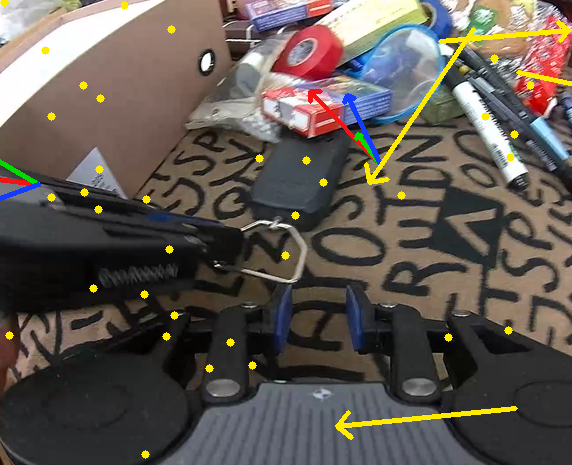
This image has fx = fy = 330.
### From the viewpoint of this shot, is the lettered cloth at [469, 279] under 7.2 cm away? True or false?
False

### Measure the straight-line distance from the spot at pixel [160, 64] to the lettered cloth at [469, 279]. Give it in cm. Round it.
26

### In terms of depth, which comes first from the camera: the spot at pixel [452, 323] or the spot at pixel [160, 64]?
spot at pixel [452, 323]

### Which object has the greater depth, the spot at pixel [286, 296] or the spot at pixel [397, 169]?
spot at pixel [397, 169]

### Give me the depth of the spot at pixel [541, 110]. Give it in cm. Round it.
22

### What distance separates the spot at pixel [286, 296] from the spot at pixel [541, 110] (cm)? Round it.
28

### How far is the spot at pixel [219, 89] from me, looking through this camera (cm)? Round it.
26

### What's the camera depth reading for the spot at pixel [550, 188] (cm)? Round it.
19

